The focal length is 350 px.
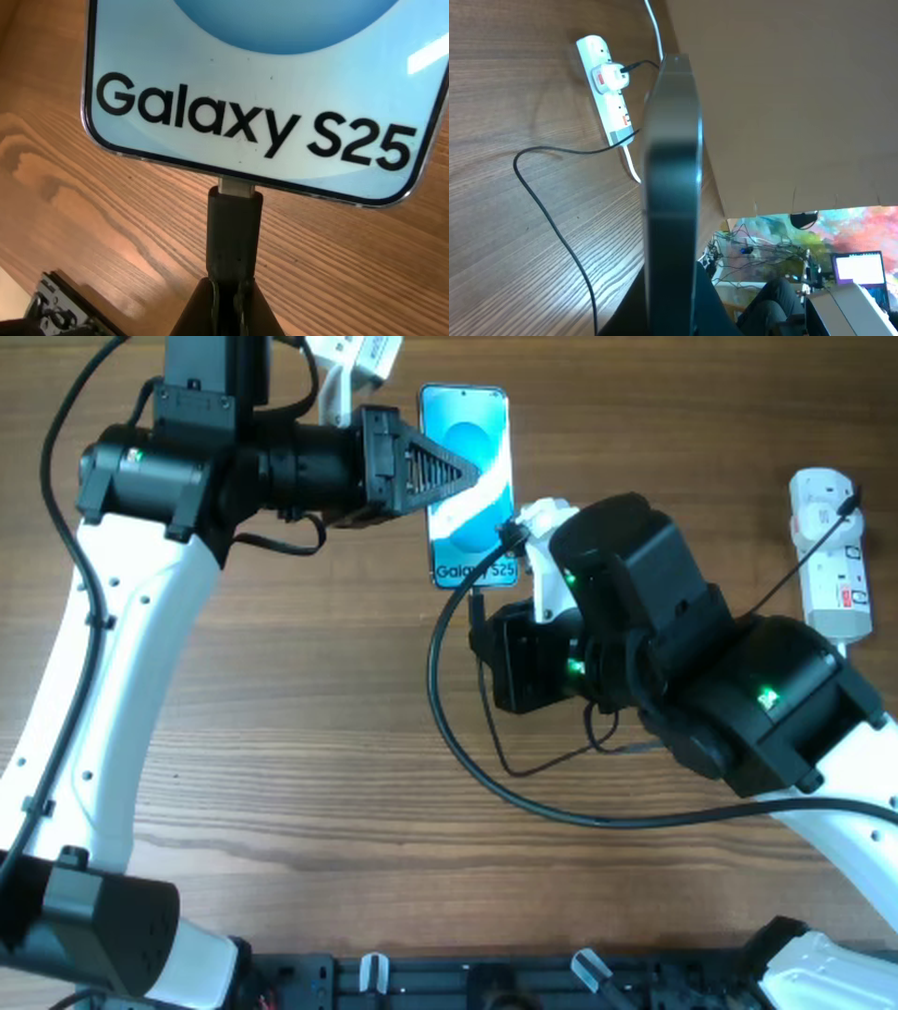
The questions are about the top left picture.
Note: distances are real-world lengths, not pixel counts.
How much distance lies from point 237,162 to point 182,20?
3.1cm

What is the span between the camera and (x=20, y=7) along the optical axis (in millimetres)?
728

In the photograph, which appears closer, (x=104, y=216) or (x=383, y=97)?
(x=383, y=97)

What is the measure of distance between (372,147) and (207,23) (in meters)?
0.04

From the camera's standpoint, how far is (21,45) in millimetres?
702

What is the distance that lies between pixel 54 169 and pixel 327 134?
59.3 centimetres

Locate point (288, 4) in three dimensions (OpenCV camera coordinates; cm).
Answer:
(1.2, -3.1, 6.5)

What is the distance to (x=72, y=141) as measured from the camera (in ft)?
1.89

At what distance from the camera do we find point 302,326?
0.36 m

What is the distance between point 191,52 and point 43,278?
21.99 inches

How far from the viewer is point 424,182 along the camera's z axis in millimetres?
332

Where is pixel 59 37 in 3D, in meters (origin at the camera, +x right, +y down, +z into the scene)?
(-0.302, -0.240, 0.646)

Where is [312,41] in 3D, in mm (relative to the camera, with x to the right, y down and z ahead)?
(17, -24, 66)

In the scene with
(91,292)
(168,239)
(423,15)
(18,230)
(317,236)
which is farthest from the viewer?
(18,230)

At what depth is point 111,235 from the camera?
19.69 inches

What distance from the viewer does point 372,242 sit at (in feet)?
1.13

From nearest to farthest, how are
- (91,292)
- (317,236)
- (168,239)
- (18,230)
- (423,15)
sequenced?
(423,15) → (317,236) → (168,239) → (91,292) → (18,230)

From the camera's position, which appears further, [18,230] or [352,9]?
[18,230]

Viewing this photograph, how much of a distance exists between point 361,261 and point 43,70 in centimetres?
61.9

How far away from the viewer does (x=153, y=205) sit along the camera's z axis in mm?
475

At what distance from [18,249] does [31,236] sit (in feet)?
0.11

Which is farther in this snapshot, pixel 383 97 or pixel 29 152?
pixel 29 152

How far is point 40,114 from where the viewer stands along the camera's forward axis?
629 mm
